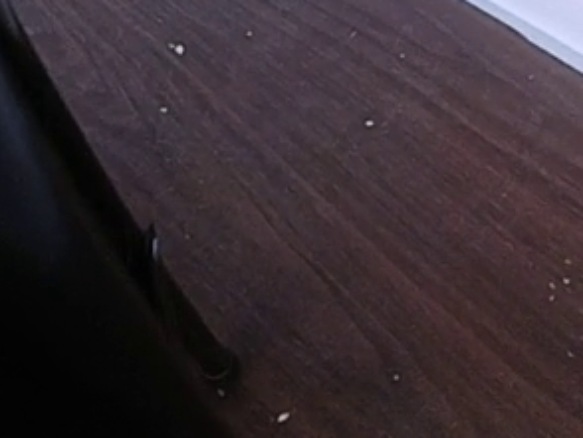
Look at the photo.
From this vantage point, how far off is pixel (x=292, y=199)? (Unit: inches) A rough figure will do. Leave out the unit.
14
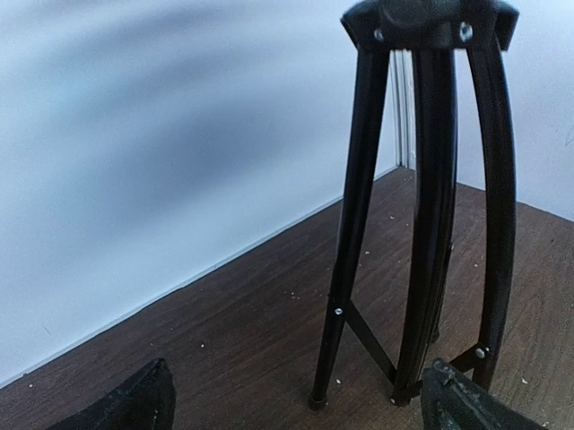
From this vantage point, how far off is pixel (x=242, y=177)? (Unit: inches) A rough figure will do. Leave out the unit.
20
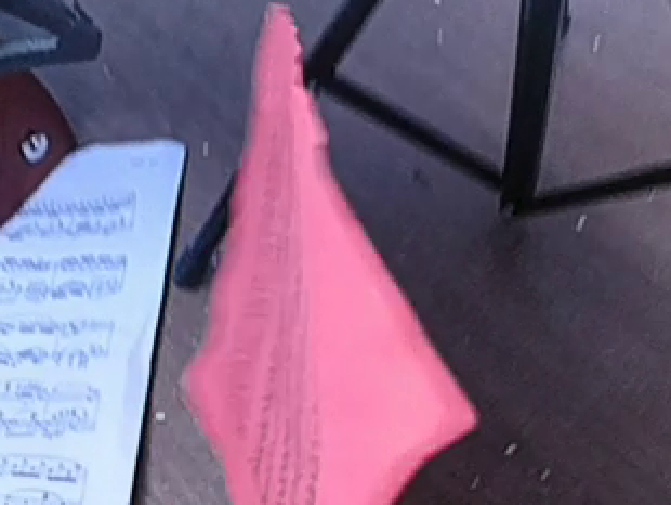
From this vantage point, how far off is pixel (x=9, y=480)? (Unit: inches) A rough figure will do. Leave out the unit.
14
